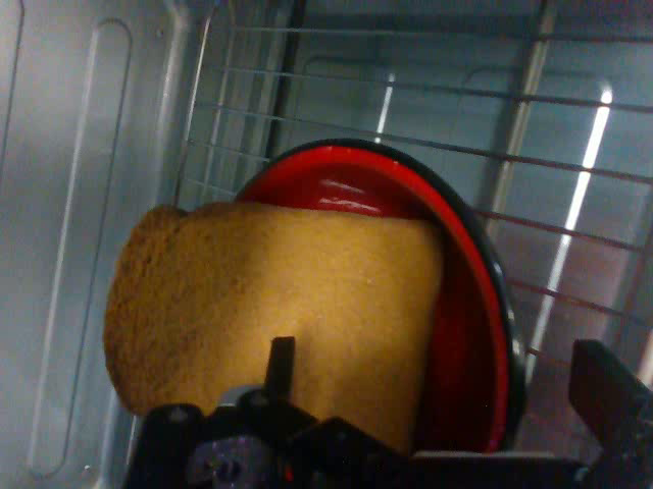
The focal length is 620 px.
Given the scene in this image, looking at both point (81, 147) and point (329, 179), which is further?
point (81, 147)

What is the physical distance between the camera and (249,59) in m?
0.37

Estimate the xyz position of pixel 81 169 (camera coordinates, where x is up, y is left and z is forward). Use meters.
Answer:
(0.042, 0.139, 0.350)

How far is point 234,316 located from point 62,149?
0.545 ft

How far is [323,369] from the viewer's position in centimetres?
23.6

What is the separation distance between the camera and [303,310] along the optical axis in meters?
0.24

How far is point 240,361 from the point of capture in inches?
9.53

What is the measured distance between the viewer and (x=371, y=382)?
236mm

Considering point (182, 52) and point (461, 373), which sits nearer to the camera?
point (461, 373)

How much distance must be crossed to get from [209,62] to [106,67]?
5.7 cm

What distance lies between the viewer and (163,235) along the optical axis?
0.25 metres

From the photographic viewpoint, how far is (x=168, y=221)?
0.25 metres

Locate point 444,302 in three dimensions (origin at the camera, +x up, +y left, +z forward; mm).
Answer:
(-23, -47, 245)

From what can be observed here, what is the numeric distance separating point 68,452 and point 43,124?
0.682 feet

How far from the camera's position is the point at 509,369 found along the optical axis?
19.3cm

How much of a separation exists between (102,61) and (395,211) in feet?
0.65

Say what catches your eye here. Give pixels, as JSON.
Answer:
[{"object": "wire rack", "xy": [570, 154]}]
